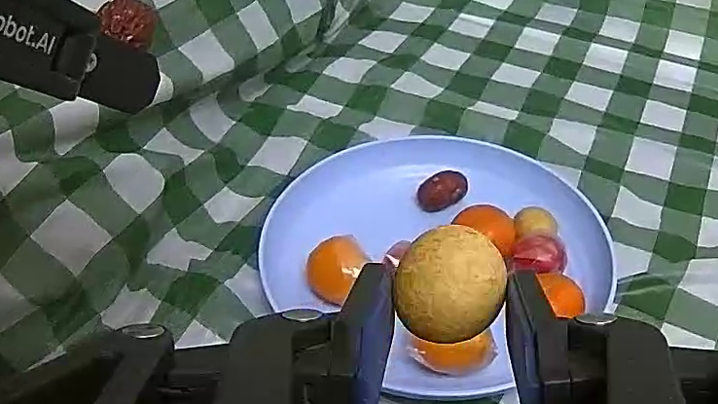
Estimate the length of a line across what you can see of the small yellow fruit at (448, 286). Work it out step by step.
Real size ≈ 2.2 cm
Opposite edges: (439, 343), (459, 226)
Size in pixels = √((459 − 439)² + (343 − 226)²) = 119 px
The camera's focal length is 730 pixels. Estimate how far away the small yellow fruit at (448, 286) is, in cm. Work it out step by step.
Distance = focal length × real size ÷ size in pixels = 730 × 2.2 ÷ 119 = 13.5 cm
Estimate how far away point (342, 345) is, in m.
0.10
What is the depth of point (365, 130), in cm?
50.9
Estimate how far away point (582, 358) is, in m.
0.10
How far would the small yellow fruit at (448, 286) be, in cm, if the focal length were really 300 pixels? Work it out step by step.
Distance = focal length × real size ÷ size in pixels = 300 × 2.2 ÷ 119 = 5.5 cm
